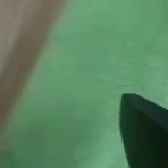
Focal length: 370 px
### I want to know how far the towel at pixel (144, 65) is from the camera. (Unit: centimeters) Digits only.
18.3

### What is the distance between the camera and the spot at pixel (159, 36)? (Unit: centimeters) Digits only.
18.9

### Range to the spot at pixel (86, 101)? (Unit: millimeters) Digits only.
163

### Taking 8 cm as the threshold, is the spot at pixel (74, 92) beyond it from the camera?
yep

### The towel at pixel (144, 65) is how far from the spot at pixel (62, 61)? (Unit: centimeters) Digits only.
4.6

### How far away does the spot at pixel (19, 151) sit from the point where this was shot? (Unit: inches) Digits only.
5.7

